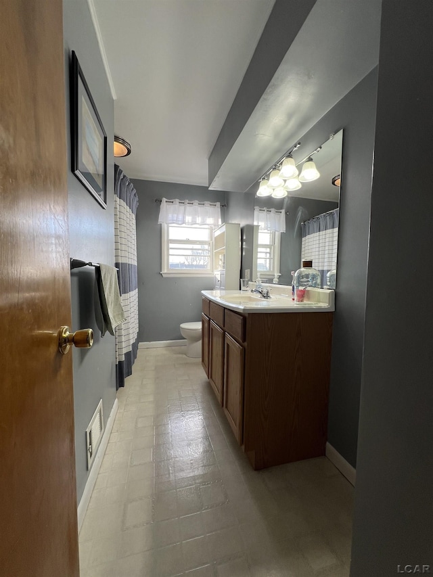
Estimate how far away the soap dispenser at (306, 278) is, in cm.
163.4
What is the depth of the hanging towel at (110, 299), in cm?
126.1
